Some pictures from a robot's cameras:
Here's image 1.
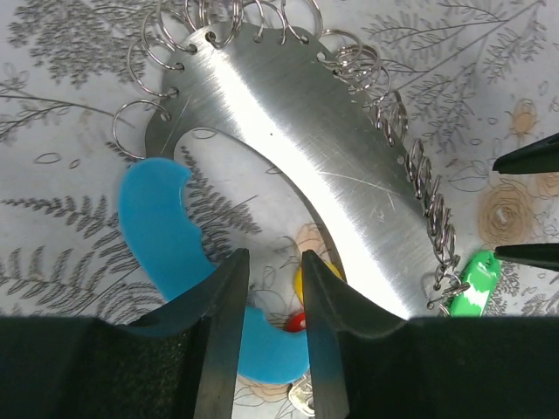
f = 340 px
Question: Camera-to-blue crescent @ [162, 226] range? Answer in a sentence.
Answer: In camera coordinates, the blue crescent @ [162, 226] has a depth of 13.9 centimetres.

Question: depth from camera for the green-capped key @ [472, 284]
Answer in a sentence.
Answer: The distance from the camera to the green-capped key @ [472, 284] is 18.2 centimetres.

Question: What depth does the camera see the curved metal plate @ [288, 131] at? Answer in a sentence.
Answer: In camera coordinates, the curved metal plate @ [288, 131] has a depth of 15.1 centimetres.

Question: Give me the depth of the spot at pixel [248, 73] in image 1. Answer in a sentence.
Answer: The range from the camera to the spot at pixel [248, 73] in image 1 is 14.4 centimetres.

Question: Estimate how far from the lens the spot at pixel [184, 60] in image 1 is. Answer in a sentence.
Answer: The range from the camera to the spot at pixel [184, 60] in image 1 is 13.7 centimetres.

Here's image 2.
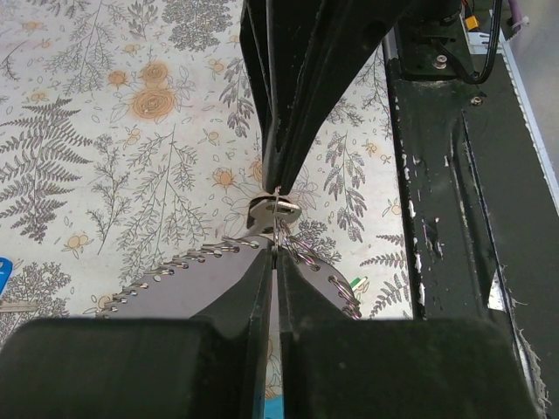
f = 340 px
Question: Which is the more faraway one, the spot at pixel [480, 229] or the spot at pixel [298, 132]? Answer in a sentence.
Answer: Of the spot at pixel [480, 229] and the spot at pixel [298, 132], the one sitting further away is the spot at pixel [480, 229].

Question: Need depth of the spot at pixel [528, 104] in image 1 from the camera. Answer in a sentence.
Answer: The camera's distance to the spot at pixel [528, 104] in image 1 comes out to 18.5 centimetres.

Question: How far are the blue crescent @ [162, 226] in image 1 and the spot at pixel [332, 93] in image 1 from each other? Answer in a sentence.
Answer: The distance of the blue crescent @ [162, 226] in image 1 from the spot at pixel [332, 93] in image 1 is about 9.5 centimetres.

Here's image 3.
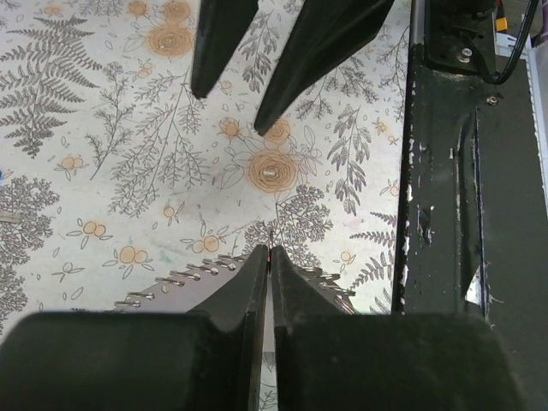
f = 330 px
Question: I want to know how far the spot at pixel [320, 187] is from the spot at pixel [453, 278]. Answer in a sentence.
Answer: distance from the spot at pixel [320, 187] to the spot at pixel [453, 278] is roughly 12.3 centimetres

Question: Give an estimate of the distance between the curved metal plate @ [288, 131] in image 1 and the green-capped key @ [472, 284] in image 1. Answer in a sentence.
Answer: The 3D distance between the curved metal plate @ [288, 131] in image 1 and the green-capped key @ [472, 284] in image 1 comes to 12.9 centimetres.

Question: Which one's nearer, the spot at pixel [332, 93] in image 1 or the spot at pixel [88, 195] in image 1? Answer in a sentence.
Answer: Between the spot at pixel [88, 195] in image 1 and the spot at pixel [332, 93] in image 1, the nearer to the camera turns out to be the spot at pixel [88, 195] in image 1.

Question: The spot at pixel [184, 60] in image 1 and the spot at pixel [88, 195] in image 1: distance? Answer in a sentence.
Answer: The vector from the spot at pixel [184, 60] in image 1 to the spot at pixel [88, 195] in image 1 has a length of 6.6 centimetres.

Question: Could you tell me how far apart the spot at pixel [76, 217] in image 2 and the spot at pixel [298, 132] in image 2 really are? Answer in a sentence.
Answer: From the spot at pixel [76, 217] in image 2 to the spot at pixel [298, 132] in image 2 it is 23.6 centimetres.

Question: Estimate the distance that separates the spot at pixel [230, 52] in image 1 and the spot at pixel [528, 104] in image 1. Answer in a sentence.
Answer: The vector from the spot at pixel [230, 52] in image 1 to the spot at pixel [528, 104] in image 1 has a length of 16.4 centimetres.

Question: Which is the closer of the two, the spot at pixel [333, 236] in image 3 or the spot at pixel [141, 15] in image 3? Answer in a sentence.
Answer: Of the spot at pixel [333, 236] in image 3 and the spot at pixel [141, 15] in image 3, the camera is closer to the spot at pixel [333, 236] in image 3.

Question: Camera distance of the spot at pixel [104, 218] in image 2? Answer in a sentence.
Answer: The scene depth at the spot at pixel [104, 218] in image 2 is 28.3 centimetres.

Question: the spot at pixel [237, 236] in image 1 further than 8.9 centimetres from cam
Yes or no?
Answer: Yes

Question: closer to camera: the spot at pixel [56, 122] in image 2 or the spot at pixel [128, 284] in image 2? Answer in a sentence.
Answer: Measured from the camera, the closer of the spot at pixel [56, 122] in image 2 and the spot at pixel [128, 284] in image 2 is the spot at pixel [128, 284] in image 2.

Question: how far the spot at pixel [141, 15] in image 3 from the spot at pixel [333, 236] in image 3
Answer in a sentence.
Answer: Between the spot at pixel [141, 15] in image 3 and the spot at pixel [333, 236] in image 3, the distance is 28.8 centimetres.

